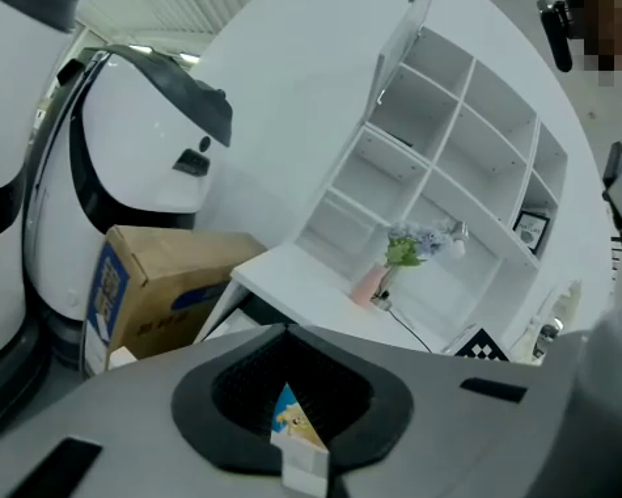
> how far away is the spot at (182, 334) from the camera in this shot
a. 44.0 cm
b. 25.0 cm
a
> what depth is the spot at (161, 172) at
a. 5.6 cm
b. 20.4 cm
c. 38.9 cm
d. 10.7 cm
c
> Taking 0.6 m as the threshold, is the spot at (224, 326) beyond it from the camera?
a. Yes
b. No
b
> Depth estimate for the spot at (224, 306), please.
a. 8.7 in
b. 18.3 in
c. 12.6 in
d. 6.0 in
c
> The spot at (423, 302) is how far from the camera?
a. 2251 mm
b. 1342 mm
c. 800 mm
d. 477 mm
c
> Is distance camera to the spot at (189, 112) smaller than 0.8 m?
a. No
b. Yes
b
